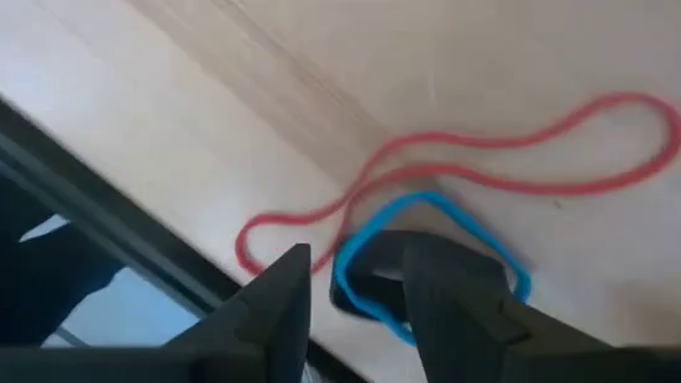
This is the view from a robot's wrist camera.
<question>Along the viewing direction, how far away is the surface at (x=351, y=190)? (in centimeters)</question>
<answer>14.1</answer>
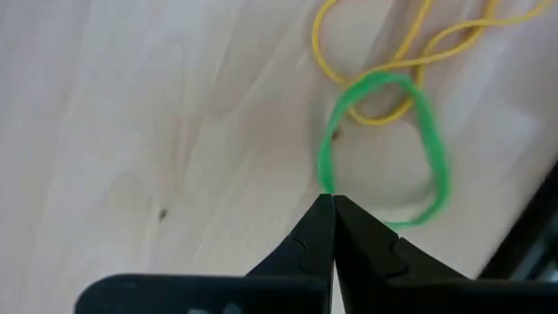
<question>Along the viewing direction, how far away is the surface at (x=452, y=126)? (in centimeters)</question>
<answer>12.3</answer>
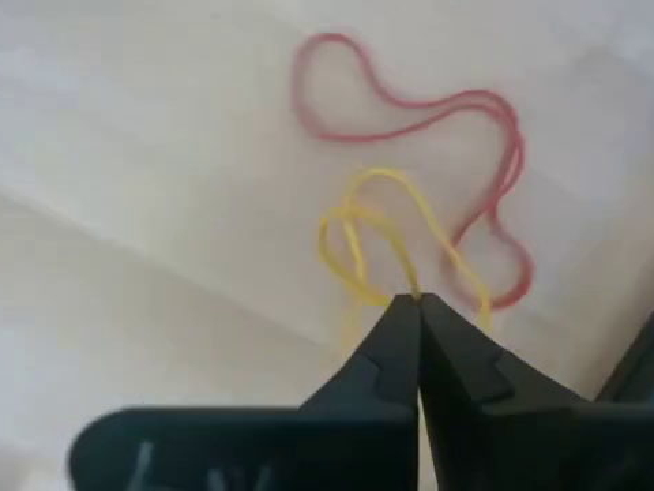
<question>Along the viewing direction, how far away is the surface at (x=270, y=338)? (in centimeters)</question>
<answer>16.8</answer>
